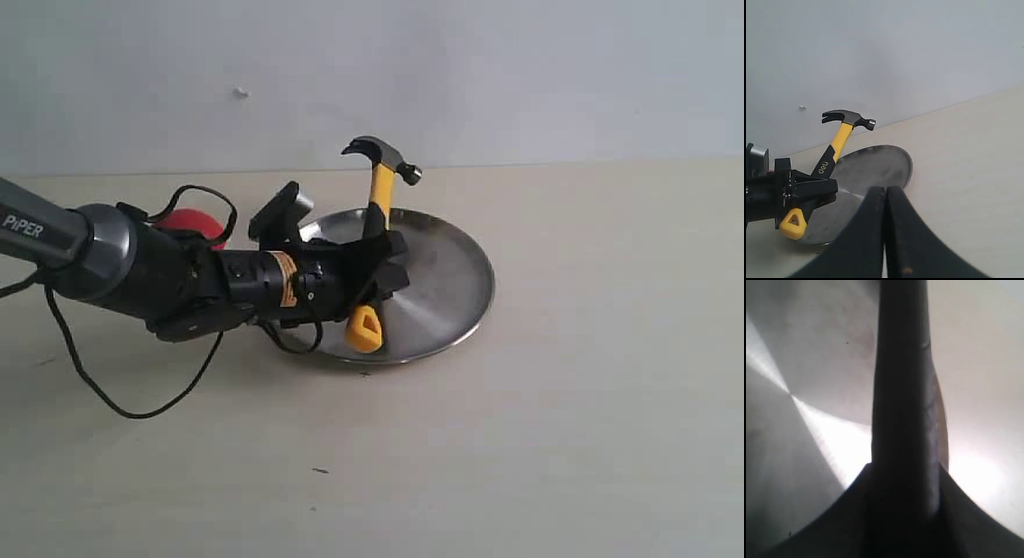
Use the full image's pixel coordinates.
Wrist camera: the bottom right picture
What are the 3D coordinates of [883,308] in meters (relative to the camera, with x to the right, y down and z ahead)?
(0.000, -0.035, 0.088)

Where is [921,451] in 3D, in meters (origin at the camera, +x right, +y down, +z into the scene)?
(0.010, 0.009, 0.078)

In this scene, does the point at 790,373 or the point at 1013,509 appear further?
the point at 1013,509

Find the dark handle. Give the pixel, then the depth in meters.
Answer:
(903, 395), 0.081 meters

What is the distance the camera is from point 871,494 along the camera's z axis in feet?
0.268

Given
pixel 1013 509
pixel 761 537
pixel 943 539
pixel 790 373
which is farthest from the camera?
pixel 1013 509

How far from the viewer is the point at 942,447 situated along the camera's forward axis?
0.780 ft

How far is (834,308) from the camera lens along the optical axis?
0.641ft

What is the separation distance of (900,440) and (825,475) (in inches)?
3.74

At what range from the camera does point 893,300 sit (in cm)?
8.7

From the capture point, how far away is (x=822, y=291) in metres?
0.191

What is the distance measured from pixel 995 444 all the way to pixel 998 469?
0.030 metres

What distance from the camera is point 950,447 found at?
0.873 ft

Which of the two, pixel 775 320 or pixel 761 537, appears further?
pixel 775 320

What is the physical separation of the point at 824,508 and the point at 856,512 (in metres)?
0.088

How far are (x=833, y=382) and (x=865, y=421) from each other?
0.034m

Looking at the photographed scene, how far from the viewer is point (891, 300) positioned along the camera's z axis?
87 millimetres

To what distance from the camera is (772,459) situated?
0.468 feet
